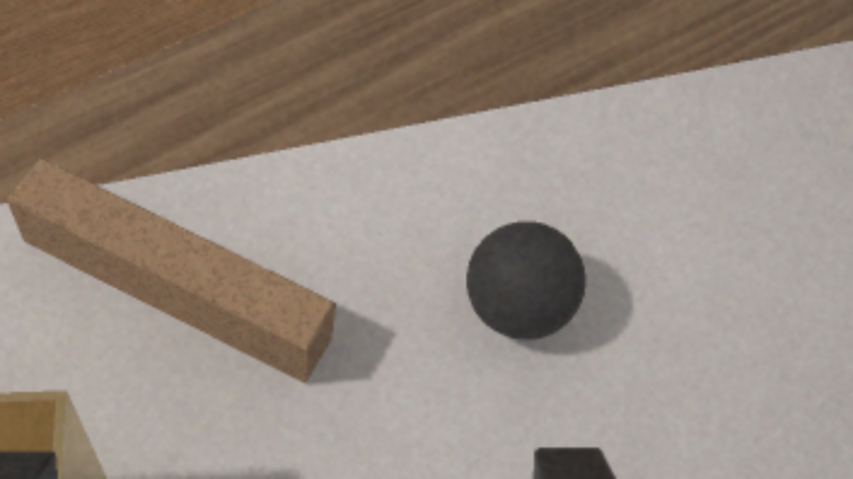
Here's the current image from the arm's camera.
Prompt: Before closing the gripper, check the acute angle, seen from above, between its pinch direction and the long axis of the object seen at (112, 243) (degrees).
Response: 26 degrees

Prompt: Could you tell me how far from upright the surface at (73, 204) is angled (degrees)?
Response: 90 degrees

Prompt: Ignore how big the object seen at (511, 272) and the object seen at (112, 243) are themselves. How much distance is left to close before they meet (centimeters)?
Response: 5 cm

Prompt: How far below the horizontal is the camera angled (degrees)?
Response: 60 degrees

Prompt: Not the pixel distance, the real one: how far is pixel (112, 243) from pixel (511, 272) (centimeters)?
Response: 13 cm

